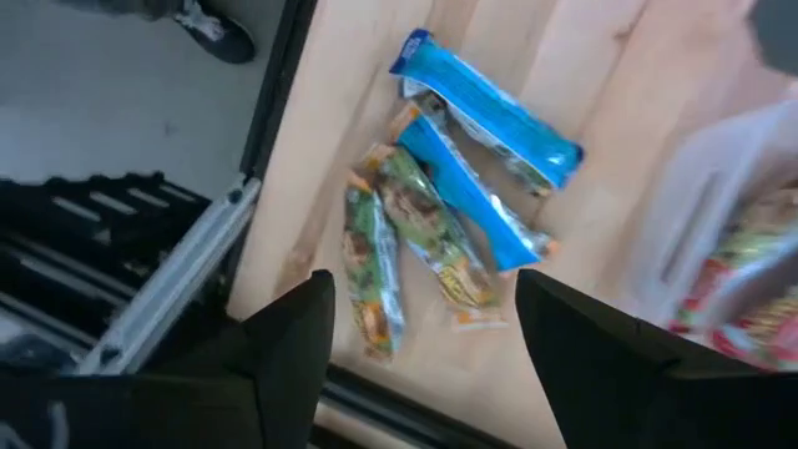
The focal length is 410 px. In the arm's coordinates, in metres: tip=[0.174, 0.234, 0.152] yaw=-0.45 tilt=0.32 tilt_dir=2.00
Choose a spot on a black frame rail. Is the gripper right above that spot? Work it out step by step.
Black frame rail: pixel (277, 97)
Going straight down, the gripper lands at: (471, 218)
Gap right in the picture: about -0.133 m
Gap up in the picture: about 0.075 m
Picture right, in the arm's axes = (cos(yaw), sin(yaw)) = (cos(-0.45), sin(-0.45)) = (0.900, -0.435)
Picture up, in the arm's axes = (-sin(yaw), cos(yaw)) = (0.435, 0.900)
Move = gap right * picture right + gap up * picture up = -0.133 * (0.900, -0.435) + 0.075 * (0.435, 0.900) = (-0.087, 0.125) m
Goal = tip + move = (0.174, 0.234) + (-0.087, 0.125) = (0.087, 0.359) m
Length of the move = sqrt((-0.087)^2 + 0.125^2) = 0.152 m
Lined up (within 0.02 m)? 0.152 >= 0.02, so no
